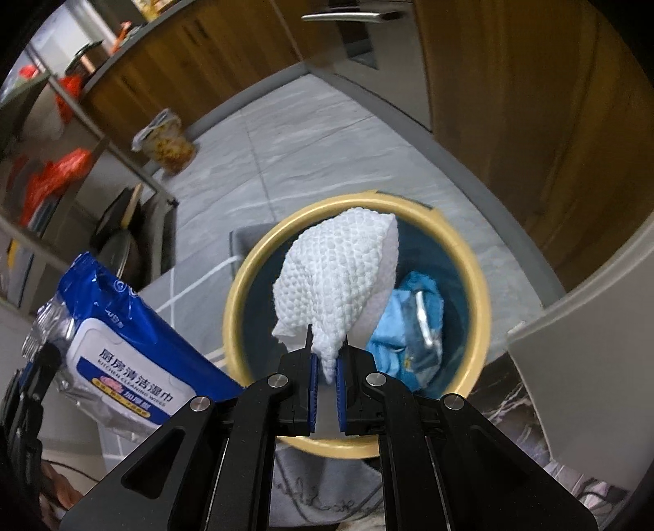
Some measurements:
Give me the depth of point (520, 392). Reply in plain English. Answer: 31.9 centimetres from the camera.
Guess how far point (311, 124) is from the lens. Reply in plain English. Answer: The camera is 83.7 centimetres from point (311, 124).
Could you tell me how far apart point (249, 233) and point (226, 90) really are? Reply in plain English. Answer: That's roughly 122.3 centimetres.
